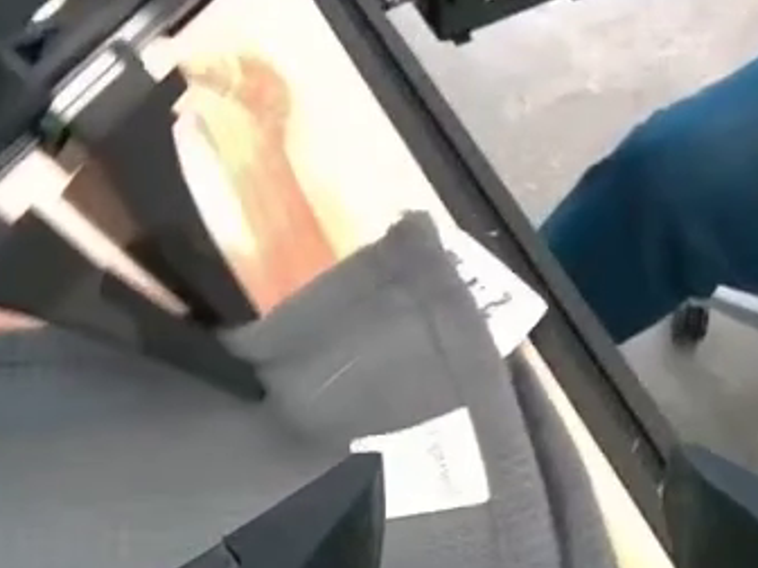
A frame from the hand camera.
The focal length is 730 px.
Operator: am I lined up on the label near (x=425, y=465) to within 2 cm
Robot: No.
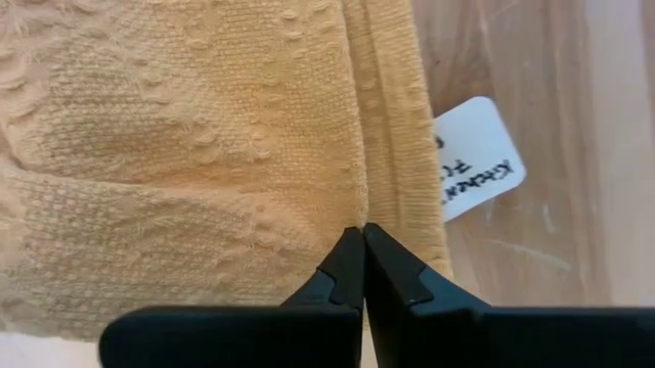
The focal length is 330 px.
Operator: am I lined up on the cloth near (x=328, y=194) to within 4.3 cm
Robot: Yes.
